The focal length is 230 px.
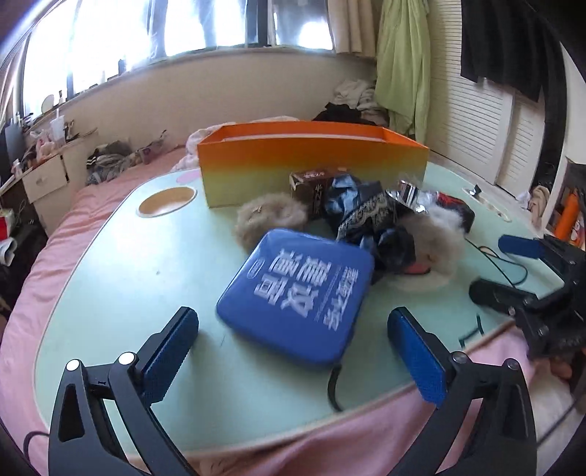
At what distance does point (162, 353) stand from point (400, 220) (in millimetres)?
151

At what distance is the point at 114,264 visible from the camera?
0.501ft

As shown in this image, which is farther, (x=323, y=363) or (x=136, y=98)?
(x=136, y=98)

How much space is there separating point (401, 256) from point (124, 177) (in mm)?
1238

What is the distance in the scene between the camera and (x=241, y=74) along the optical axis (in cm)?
100.2

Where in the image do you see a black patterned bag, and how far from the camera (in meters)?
[370,216], 0.133 meters

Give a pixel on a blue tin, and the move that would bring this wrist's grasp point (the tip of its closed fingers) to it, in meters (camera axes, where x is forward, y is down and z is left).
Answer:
(300,293), offset (-0.031, -0.013, -0.004)

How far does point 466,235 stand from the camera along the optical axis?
184 mm

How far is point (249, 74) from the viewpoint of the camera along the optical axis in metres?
1.01

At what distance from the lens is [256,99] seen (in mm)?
1114

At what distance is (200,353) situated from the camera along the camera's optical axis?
0.10 m

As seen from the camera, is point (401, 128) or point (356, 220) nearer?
point (356, 220)

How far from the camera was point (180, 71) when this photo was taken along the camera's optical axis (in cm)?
87.5

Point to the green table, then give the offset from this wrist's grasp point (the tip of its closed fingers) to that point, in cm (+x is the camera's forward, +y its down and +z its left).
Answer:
[110, 278], offset (0.9, -0.8, 14.8)

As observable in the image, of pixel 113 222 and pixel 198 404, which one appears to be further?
pixel 113 222

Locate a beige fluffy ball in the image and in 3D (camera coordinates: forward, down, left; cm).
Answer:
[267,220], at (14.7, -1.7, 1.5)

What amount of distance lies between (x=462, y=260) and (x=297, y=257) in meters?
0.15

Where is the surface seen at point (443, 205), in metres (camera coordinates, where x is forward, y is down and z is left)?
(0.180, -0.039, -0.146)

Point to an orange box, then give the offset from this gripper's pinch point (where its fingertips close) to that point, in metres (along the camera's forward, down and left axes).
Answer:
[311, 161], offset (0.071, -0.114, -0.019)

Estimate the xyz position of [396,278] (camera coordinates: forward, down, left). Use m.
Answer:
(0.142, 0.023, -0.072)

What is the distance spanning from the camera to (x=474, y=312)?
0.11 m

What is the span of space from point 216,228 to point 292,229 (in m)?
0.08
